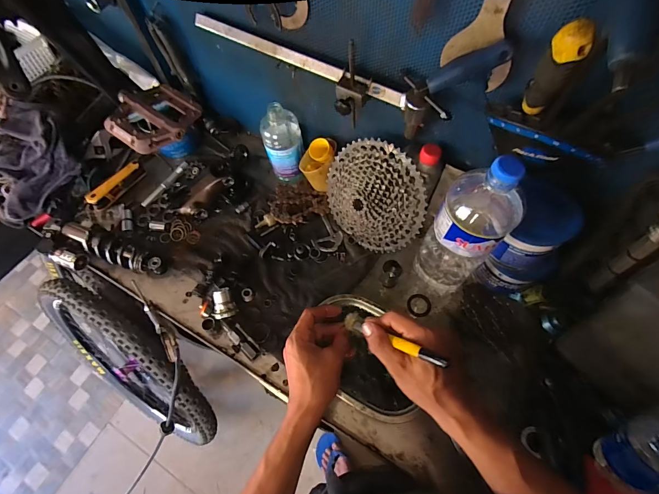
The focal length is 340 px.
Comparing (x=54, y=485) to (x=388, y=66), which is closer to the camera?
(x=388, y=66)

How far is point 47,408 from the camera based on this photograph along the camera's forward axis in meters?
1.330

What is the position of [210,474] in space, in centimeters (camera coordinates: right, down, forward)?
(-42.3, 80.6, 119.7)

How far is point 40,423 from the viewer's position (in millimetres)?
1320

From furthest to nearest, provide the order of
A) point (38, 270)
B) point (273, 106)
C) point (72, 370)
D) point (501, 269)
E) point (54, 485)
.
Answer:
1. point (38, 270)
2. point (72, 370)
3. point (54, 485)
4. point (273, 106)
5. point (501, 269)

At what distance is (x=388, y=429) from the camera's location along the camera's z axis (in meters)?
0.513

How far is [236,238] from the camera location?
0.665 meters

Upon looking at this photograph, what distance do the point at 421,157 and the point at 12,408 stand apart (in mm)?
1781

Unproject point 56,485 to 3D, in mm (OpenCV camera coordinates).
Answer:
(-996, 870, 1224)

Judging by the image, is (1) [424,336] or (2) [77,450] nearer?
(1) [424,336]

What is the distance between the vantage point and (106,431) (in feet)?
4.219

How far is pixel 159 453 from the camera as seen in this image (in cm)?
118.4

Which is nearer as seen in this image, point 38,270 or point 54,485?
point 54,485

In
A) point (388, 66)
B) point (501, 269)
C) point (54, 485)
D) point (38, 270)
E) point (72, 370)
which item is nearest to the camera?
point (388, 66)

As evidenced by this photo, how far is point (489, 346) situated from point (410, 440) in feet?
0.639

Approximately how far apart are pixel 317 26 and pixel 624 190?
44.6 centimetres

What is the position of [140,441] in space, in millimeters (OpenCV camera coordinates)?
(-699, 718, 1242)

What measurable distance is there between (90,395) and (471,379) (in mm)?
1483

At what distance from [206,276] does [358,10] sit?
47.7 centimetres

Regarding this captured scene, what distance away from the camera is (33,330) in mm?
1458

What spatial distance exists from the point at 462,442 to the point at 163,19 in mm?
795

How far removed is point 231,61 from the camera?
61.5cm

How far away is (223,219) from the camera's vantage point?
27.17 inches
